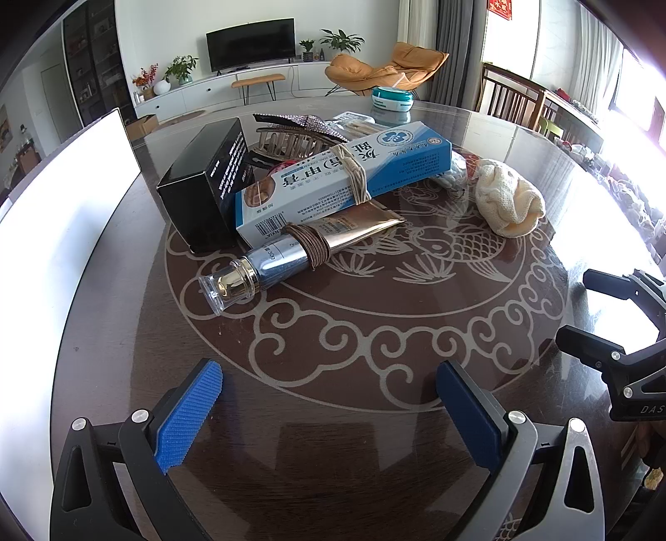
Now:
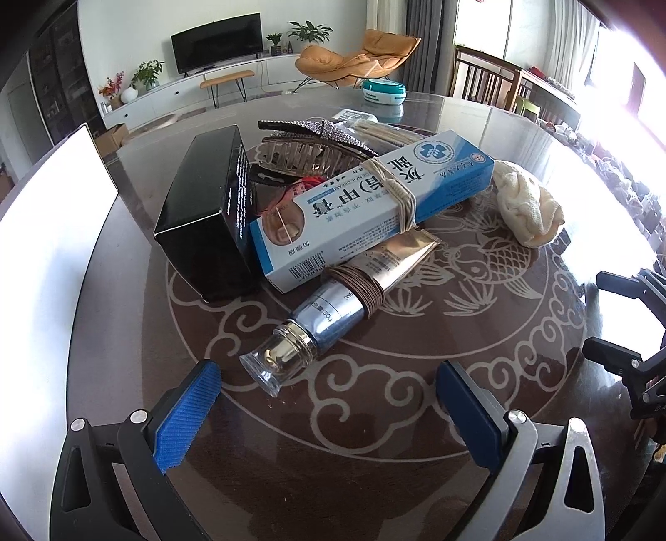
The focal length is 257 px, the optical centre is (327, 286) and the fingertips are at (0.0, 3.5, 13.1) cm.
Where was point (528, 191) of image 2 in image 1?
[501, 180]
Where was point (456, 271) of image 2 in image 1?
[415, 246]
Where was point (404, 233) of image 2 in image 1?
[361, 205]
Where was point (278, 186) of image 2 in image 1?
[268, 169]
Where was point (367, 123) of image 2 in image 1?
[361, 123]
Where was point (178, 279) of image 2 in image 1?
[175, 235]
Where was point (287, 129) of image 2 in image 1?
[277, 121]
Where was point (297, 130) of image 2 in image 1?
[285, 123]
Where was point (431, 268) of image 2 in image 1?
[390, 240]
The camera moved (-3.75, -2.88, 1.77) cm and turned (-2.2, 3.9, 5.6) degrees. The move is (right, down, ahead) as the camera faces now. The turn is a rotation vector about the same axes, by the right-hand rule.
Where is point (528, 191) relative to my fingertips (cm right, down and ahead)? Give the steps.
Same point in image 1: (501, 180)
Lens distortion: too large to triangulate
Depth by eye ≈ 14.1 cm
Right of the camera ≈ 15.3 cm
Down from the camera ≈ -7.3 cm
Offset = (right, down, depth) − fingertips = (15.3, -7.3, 14.1) − (0.0, 3.5, 13.1) = (15.3, -10.8, 1.0) cm
Would closing now pinch that exact spot? no
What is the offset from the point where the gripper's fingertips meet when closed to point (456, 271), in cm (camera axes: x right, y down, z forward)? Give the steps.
Same point in image 1: (415, 246)
Lens distortion: too large to triangulate
Depth by eye ≈ 14.9 cm
Right of the camera ≈ 8.2 cm
Down from the camera ≈ -1.0 cm
Offset = (right, down, depth) − fingertips = (8.2, -1.0, 14.9) − (0.0, 3.5, 13.1) = (8.2, -4.5, 1.8) cm
Would closing now pinch that exact spot? no
